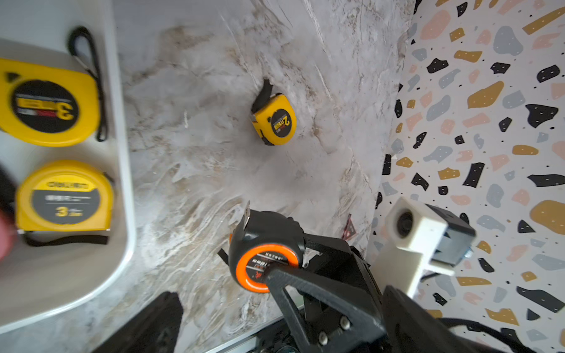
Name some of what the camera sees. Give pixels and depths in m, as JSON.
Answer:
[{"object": "orange tape", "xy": [262, 243], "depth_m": 0.137}]

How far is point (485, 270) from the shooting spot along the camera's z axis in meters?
0.45

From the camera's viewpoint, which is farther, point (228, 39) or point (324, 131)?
point (324, 131)

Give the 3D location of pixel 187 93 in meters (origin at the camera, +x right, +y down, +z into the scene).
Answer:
(-0.105, -0.085, 0.235)

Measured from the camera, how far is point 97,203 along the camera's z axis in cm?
17.9

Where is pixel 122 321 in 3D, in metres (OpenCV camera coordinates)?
(-0.180, 0.153, 0.233)

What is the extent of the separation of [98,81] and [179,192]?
0.394 ft

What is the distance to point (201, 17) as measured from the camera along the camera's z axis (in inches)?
9.06

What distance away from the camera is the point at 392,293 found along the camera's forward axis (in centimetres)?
8.8

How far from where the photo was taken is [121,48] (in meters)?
0.20

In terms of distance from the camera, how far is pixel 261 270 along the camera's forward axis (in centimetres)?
14.7

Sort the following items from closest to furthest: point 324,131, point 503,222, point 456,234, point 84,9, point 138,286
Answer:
point 456,234
point 84,9
point 138,286
point 324,131
point 503,222

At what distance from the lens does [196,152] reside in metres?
0.25

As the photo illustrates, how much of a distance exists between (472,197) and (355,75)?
14.39 inches

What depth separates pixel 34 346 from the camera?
19.0cm

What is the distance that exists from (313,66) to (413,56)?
1.263ft

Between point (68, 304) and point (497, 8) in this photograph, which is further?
point (497, 8)

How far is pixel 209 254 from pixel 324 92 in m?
0.30
